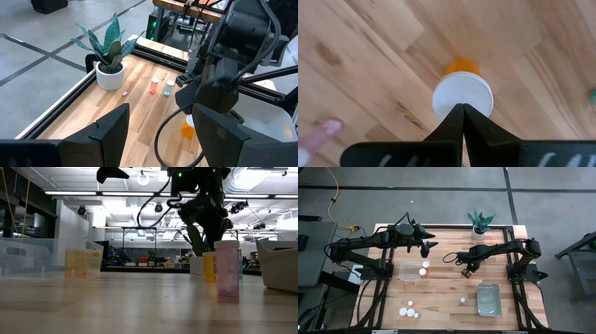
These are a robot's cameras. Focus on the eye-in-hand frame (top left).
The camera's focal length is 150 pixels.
In the direction the gripper is pointing, how far off is the pink bottle located at (154, 86)? No need to be exact.
Answer: 16 in
my fingertips and the teal bottle located at (169, 88): how far apart? No need to be exact.
Answer: 17 in
